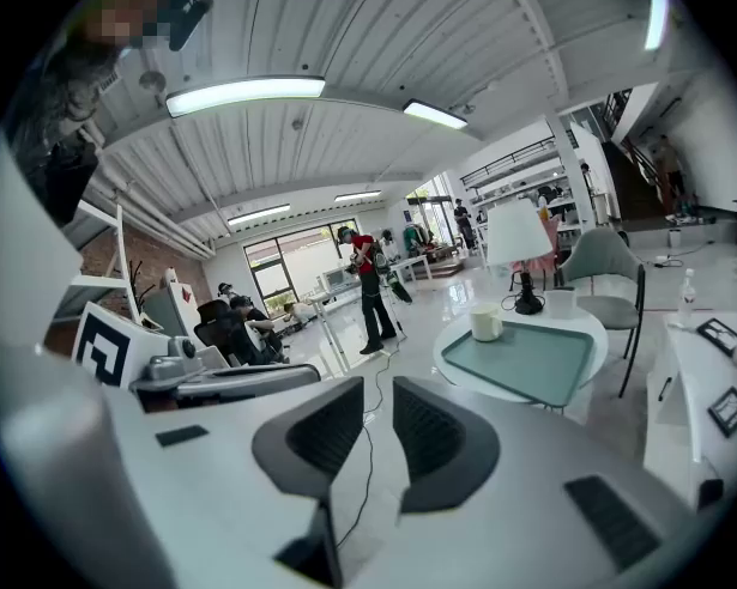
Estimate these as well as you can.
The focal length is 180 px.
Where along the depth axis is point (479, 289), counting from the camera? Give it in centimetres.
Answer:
260.0 cm.
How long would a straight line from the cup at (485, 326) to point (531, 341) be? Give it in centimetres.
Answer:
12.8 cm.
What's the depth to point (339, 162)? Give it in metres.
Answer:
2.722 m.
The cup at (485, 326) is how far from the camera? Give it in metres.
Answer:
0.432 m.
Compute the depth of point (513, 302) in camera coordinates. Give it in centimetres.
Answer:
52.4 cm.
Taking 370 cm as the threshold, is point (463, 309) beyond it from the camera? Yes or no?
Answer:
No.
